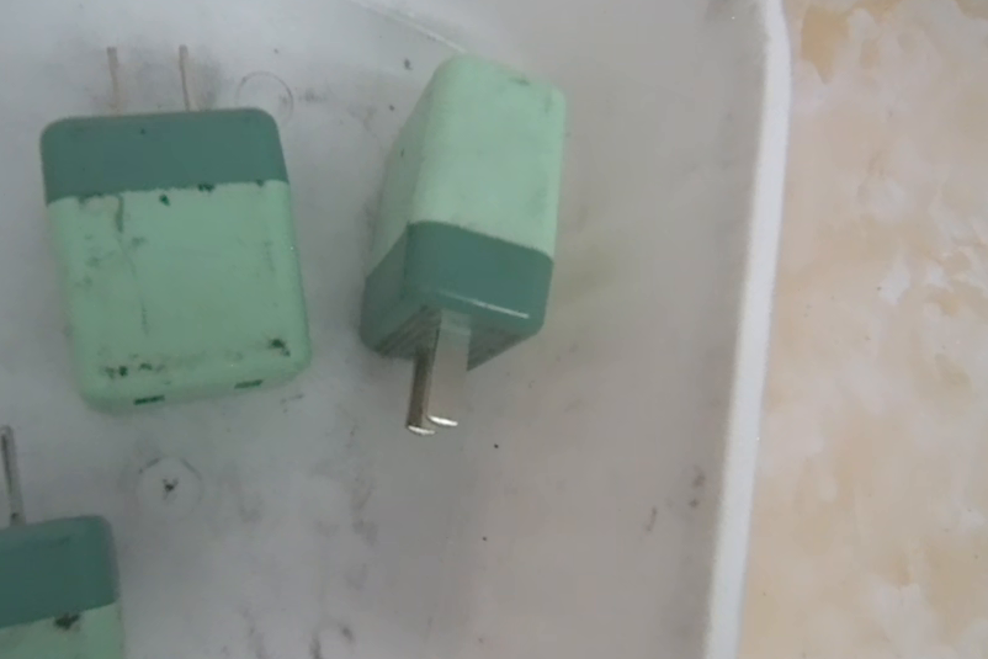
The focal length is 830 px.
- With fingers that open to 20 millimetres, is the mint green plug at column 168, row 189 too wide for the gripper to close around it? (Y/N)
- Y
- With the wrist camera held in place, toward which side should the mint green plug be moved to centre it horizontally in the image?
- right
